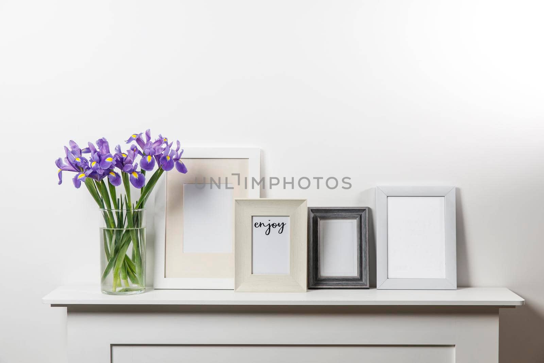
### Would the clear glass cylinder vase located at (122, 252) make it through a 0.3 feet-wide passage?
No.

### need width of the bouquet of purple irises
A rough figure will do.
1 foot.

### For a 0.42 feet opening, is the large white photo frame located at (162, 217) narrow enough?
No.

